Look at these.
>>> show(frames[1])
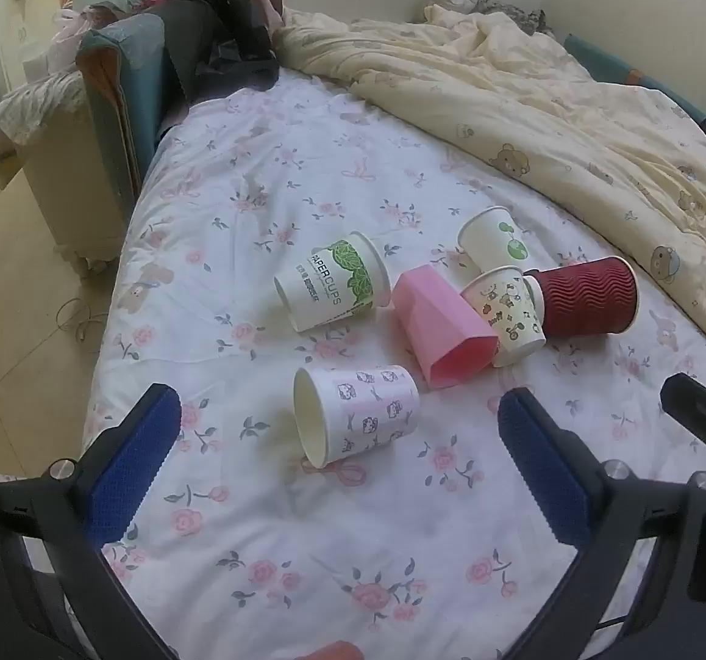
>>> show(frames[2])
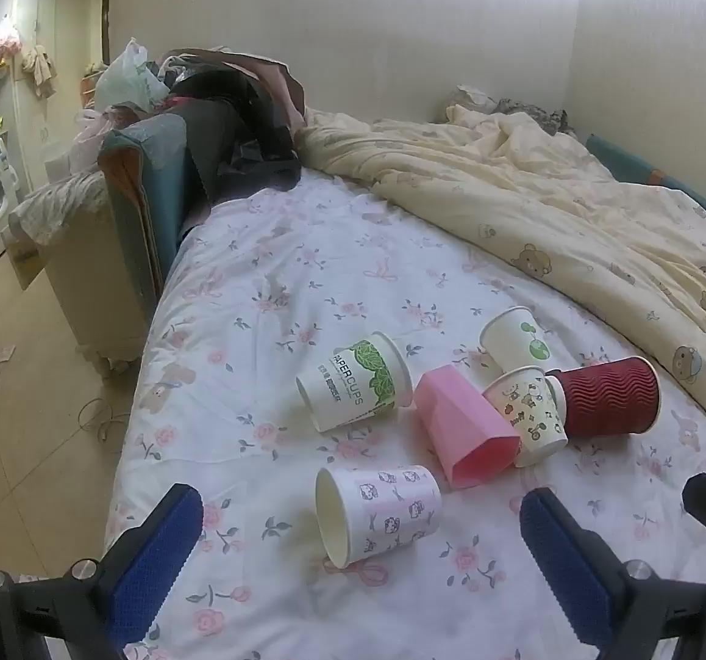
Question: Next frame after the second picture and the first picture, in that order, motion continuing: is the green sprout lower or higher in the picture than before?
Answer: higher

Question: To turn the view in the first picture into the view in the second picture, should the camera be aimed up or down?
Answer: up

